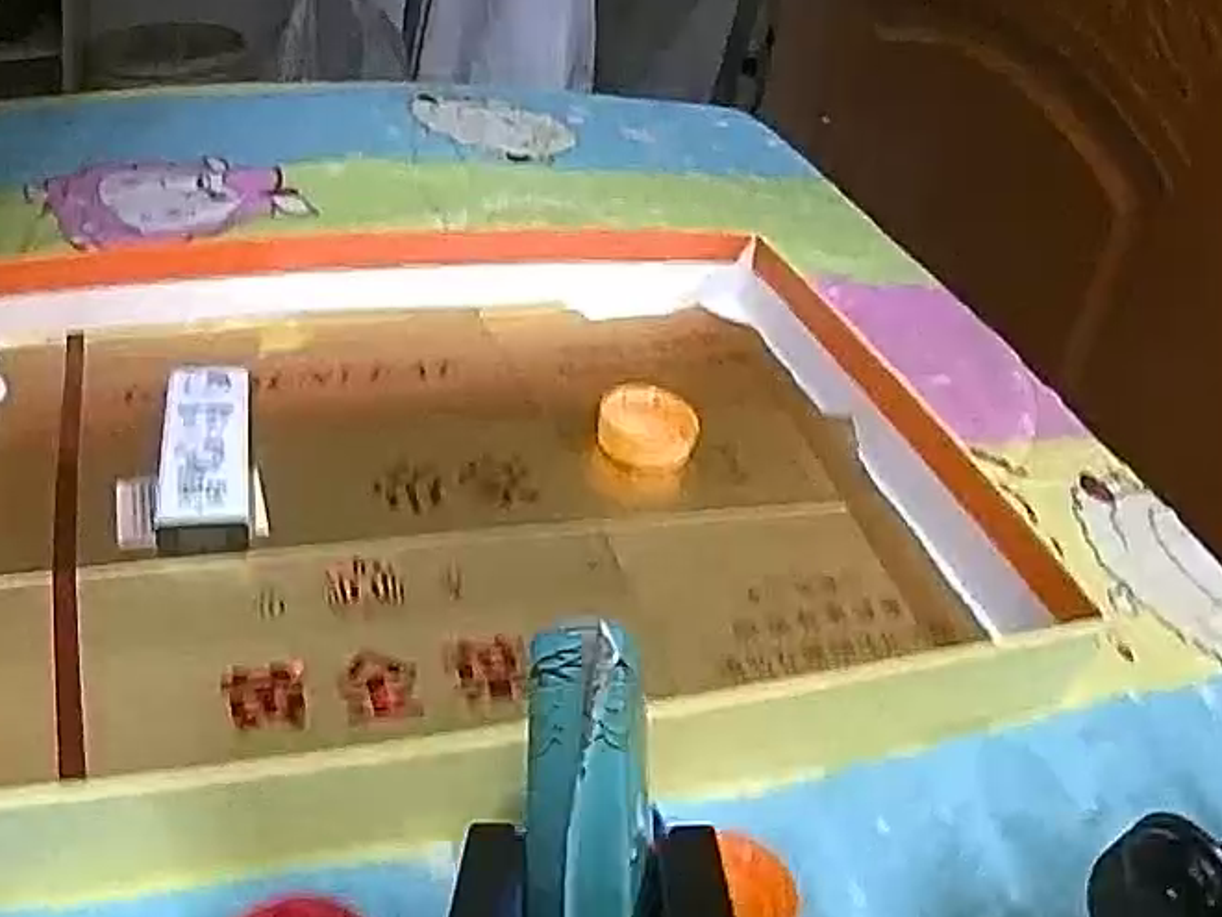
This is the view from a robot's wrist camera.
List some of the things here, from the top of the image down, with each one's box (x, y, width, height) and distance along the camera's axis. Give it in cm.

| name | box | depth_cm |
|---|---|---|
| small white box | [152, 365, 102, 187] | 28.9 |
| orange bottle cap | [596, 383, 104, 91] | 34.9 |

